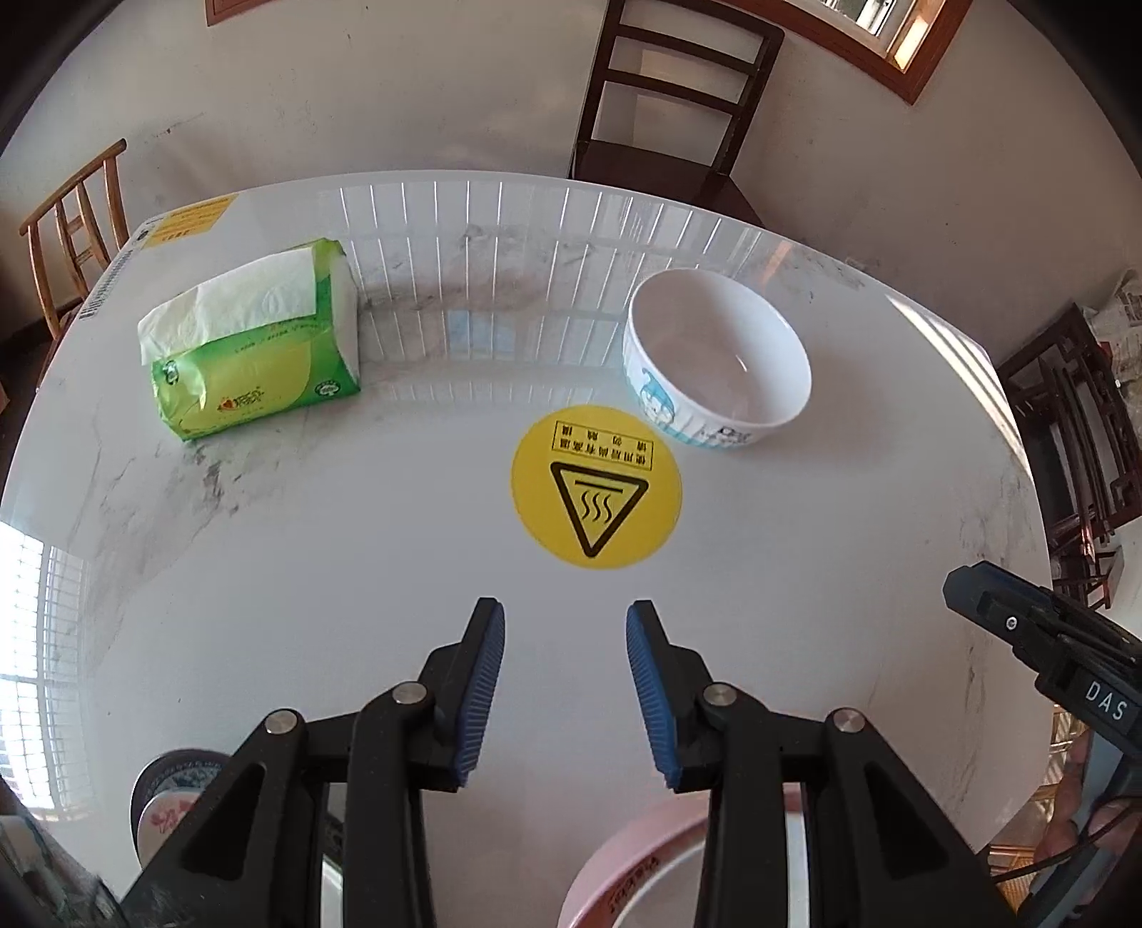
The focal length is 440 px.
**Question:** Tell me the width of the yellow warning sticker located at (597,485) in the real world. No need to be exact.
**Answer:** 98 mm.

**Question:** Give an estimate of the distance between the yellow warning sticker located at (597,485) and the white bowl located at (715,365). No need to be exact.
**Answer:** 124 mm.

